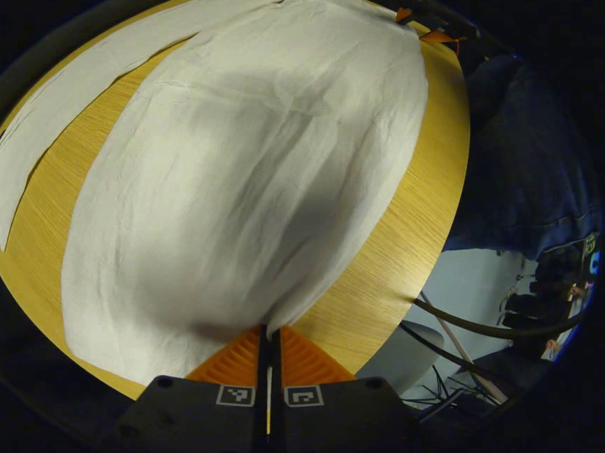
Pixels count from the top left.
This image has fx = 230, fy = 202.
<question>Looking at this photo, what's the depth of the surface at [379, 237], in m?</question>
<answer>0.154 m</answer>
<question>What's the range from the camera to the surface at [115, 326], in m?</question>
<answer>0.107 m</answer>
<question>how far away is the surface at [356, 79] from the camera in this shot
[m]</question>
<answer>0.139 m</answer>
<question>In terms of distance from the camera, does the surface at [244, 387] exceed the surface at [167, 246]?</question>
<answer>no</answer>
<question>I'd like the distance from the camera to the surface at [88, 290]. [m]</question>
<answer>0.099 m</answer>
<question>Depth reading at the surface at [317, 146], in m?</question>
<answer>0.135 m</answer>
